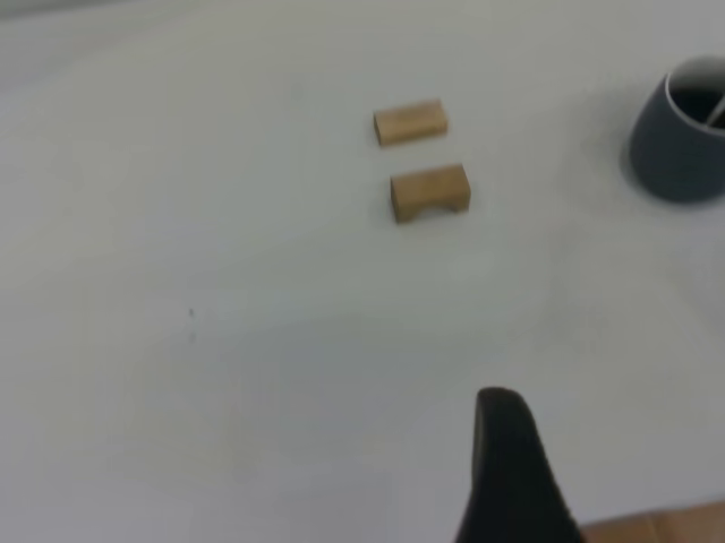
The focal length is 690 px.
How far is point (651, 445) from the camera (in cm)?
47.7
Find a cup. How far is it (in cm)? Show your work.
Position in the image: (680, 146)
Edges: (676, 68), (676, 203)
Size in pixels = 203 - 68 = 135 px
Real size ≈ 10.7 cm
Distance = focal length × real size / size in pixels = 690 × 10.7 / 135 = 54.7 cm
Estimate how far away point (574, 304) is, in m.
0.531
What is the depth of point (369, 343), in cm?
52.5
